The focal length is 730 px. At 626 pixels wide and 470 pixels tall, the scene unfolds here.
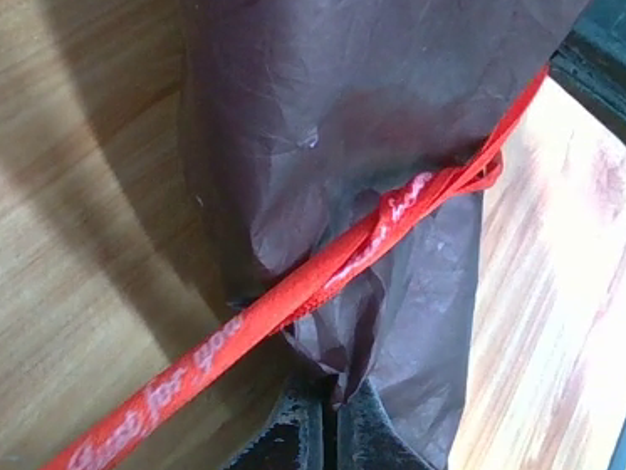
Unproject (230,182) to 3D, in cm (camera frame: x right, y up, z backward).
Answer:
(-1.2, 0.7, -10.6)

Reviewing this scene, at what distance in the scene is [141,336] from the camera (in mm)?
120

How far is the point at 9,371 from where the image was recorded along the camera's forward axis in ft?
0.336

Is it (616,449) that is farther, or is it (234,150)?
(616,449)

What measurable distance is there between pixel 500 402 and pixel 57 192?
0.551 feet

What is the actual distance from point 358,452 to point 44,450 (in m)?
0.047

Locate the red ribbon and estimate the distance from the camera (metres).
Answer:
(286, 304), 0.105 metres

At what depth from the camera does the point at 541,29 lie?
119 millimetres

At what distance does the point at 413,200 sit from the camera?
4.80 inches

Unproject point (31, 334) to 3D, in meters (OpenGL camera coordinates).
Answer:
(-0.041, -0.015, -0.105)

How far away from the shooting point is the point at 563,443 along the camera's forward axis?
0.277 m

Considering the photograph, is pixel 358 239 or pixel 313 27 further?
pixel 358 239

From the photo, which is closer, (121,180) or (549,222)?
(121,180)

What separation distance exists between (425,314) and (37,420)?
0.082m

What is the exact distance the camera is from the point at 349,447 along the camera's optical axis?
98 mm

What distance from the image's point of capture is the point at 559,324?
273mm

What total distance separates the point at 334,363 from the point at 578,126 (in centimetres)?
20.0

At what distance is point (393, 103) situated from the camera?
0.359ft
